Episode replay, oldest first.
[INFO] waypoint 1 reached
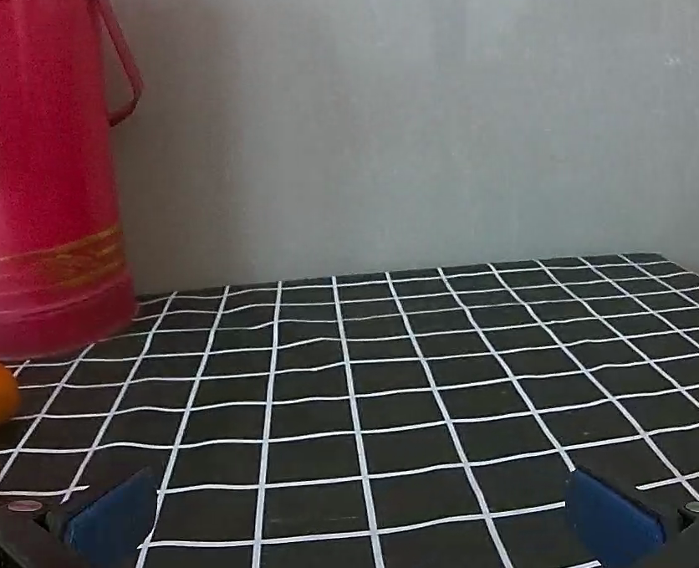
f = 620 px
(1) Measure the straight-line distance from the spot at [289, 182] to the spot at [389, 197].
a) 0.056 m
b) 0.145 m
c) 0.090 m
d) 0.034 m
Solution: c)
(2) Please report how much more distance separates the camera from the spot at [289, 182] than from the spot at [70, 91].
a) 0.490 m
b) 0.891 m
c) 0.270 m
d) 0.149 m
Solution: d)
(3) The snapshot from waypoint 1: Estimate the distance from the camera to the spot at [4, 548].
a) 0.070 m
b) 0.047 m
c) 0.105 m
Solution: a)
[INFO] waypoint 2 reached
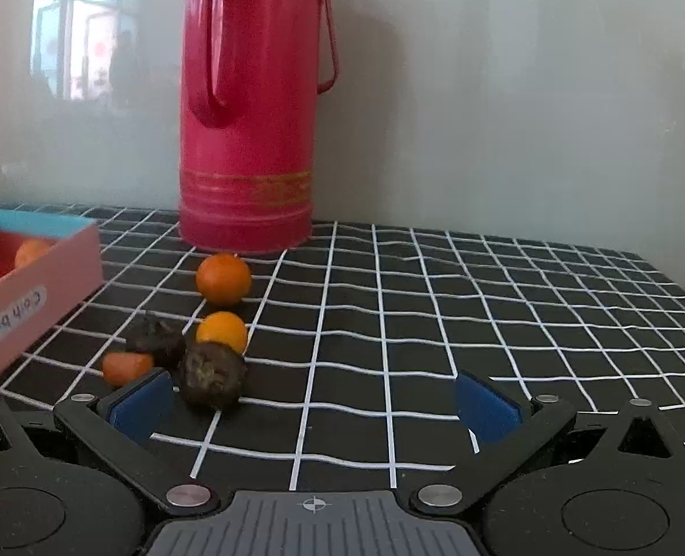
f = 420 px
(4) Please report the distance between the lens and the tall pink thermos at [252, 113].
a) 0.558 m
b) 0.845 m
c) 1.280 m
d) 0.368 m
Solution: d)
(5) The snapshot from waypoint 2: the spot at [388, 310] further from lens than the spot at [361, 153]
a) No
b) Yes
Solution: a)
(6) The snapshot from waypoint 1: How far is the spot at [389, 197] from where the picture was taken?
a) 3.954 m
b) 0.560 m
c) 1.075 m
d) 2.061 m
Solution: b)
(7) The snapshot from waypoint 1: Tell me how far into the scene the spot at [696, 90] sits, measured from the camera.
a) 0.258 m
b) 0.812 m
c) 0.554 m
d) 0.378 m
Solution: c)
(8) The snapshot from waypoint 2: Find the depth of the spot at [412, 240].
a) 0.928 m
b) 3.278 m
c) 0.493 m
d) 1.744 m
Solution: c)
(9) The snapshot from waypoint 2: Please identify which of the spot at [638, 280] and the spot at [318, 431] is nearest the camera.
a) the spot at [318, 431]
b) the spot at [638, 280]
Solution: a)
